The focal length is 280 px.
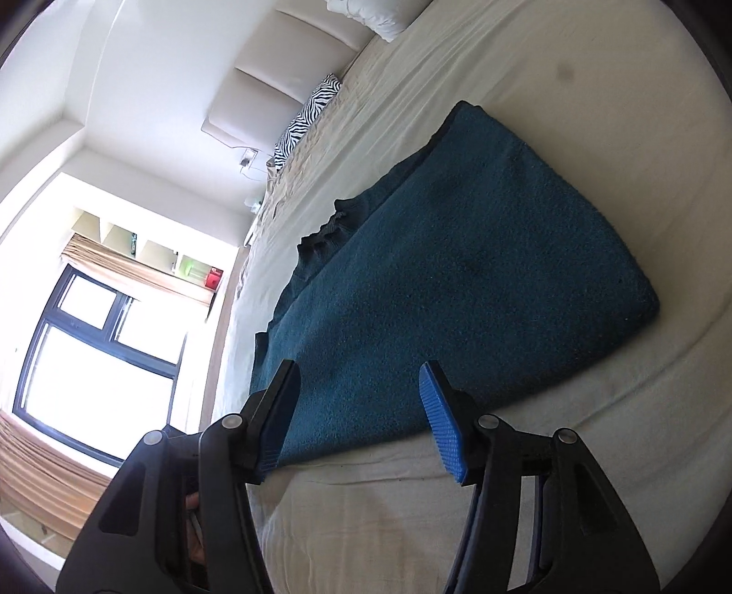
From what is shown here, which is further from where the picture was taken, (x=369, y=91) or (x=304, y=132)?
(x=304, y=132)

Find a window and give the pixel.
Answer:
(92,338)

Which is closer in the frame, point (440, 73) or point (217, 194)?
point (440, 73)

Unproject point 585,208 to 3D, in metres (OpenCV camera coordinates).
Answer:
(0.116, -0.044, 0.106)

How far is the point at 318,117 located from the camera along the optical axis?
122.8 cm

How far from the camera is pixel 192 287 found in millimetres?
2394

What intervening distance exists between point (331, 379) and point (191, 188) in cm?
247.5

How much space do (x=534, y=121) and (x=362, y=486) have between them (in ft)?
0.999

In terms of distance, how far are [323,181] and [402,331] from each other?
0.467 metres

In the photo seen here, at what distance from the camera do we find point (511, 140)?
161 millimetres

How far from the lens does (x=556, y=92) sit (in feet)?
0.442

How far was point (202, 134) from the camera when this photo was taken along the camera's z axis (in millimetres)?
1632

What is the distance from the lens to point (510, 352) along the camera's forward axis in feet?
0.405

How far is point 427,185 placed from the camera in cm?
23.4

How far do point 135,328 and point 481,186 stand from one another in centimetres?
298.7

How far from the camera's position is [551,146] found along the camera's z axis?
0.449 feet

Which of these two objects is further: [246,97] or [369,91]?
[246,97]

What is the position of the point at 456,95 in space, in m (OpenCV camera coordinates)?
(0.113, -0.232, 0.257)
